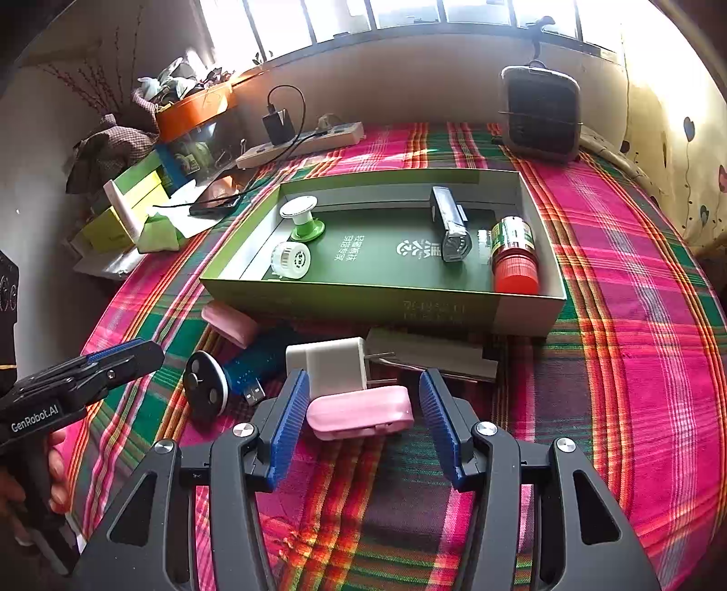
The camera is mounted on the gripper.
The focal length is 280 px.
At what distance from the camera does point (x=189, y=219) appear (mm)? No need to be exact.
About 315 millimeters.
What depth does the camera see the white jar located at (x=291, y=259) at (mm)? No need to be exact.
About 198 millimeters.
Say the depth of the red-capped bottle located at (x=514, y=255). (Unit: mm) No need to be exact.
About 147 millimeters.
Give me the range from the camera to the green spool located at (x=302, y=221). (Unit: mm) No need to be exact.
About 236 millimeters.
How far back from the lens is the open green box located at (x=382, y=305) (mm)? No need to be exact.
About 155 millimeters.
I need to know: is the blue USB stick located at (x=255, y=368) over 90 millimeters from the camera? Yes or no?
Yes.
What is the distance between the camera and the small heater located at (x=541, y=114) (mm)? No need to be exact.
About 241 millimeters.
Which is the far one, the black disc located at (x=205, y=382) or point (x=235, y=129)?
Point (x=235, y=129).
